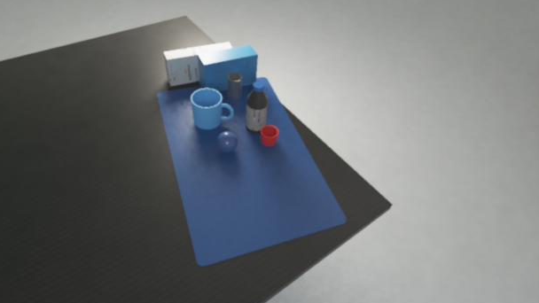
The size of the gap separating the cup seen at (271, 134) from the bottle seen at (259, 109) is 10 mm.
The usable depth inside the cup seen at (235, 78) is 68 mm.
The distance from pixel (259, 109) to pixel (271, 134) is 100 mm.
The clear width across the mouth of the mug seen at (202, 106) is 84 mm.
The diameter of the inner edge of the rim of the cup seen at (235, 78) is 45 mm.
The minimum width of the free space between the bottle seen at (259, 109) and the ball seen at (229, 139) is 65 mm.
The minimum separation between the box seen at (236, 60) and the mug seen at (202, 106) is 77 mm.
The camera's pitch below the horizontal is 48°.
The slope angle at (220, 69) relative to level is 90°.
